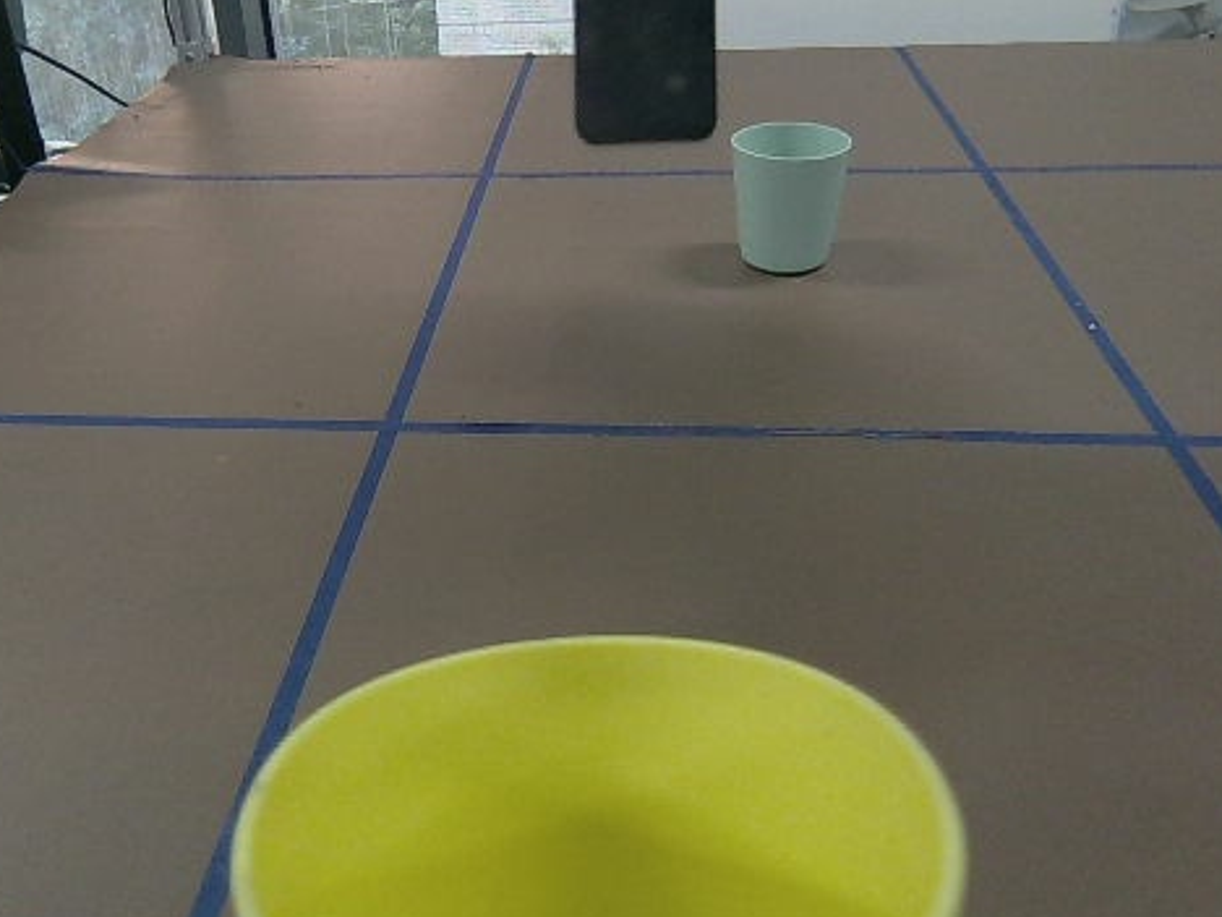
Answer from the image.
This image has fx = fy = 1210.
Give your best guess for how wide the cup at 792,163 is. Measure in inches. 2.6 inches.
